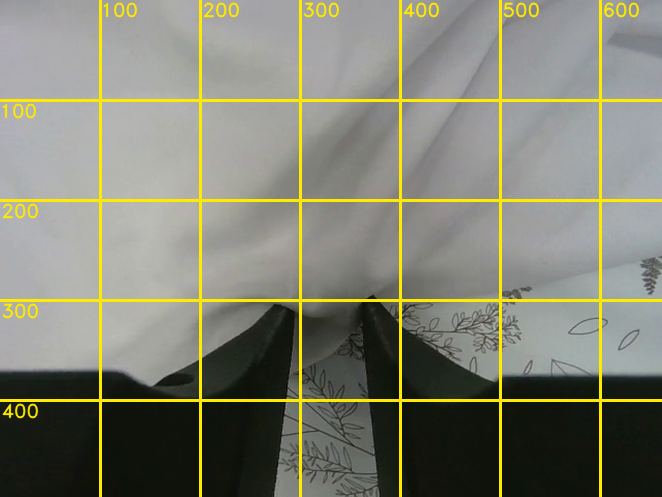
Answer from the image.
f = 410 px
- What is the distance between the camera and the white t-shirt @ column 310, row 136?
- 12.5 cm
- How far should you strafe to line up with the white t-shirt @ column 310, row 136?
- left by 0.5 cm
